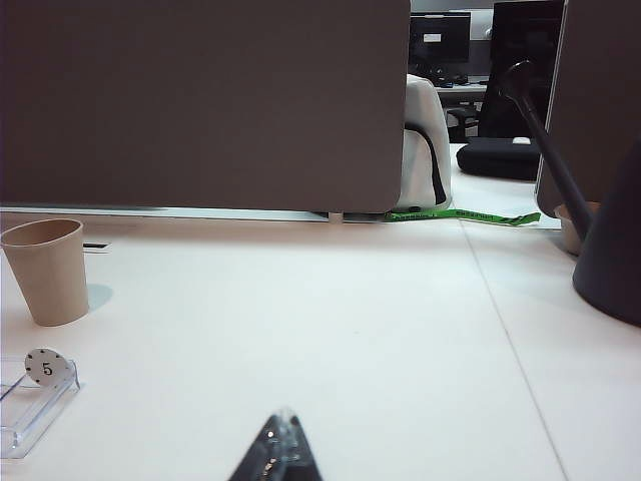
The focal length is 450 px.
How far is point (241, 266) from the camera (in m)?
0.585
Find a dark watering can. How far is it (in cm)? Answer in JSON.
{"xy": [606, 278], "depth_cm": 46.4}
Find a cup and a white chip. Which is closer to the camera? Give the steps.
Cup: pixel (43, 250), depth ≈ 42.6 cm
White chip: pixel (47, 368), depth ≈ 36.7 cm
Depths: 36.7 < 42.6
Closer: white chip
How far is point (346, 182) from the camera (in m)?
0.701
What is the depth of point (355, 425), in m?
0.332
